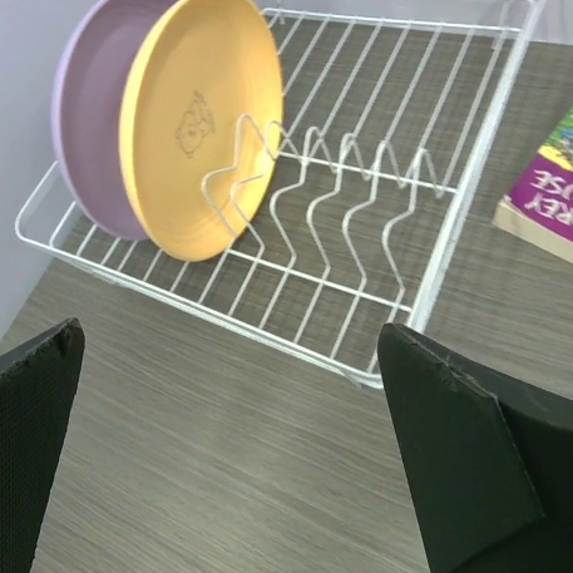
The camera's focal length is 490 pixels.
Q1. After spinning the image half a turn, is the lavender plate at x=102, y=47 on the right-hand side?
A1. yes

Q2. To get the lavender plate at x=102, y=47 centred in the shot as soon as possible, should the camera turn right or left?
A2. left

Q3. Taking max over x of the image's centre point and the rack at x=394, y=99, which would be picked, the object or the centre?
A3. the object

